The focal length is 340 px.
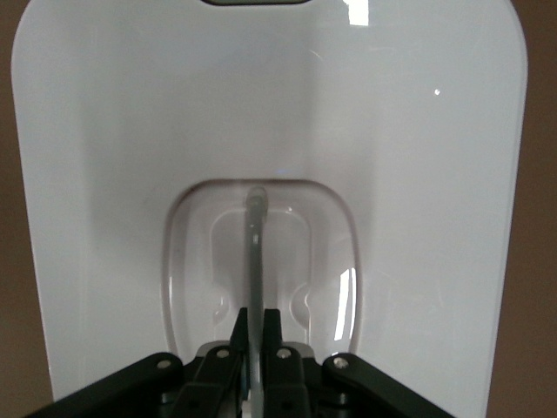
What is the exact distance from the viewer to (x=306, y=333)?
0.178m

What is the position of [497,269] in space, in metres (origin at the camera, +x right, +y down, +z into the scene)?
(0.107, 0.028, 0.166)

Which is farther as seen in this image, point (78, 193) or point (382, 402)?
point (78, 193)

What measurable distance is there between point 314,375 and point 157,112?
130mm

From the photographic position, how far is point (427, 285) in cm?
16.9

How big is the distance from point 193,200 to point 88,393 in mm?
92

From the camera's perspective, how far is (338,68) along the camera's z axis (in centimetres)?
14.8

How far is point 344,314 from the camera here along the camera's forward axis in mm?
174

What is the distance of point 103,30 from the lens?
0.486 ft

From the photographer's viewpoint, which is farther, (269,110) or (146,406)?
(269,110)

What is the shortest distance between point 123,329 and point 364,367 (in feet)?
0.441

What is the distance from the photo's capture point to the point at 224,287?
0.574 ft

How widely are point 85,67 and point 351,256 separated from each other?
15.3cm

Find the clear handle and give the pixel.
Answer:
(257, 262)

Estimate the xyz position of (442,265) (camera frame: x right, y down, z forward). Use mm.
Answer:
(80, 26, 166)

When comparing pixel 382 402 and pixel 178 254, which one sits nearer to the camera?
pixel 382 402

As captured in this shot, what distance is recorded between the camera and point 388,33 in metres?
0.143

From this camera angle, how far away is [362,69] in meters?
0.147
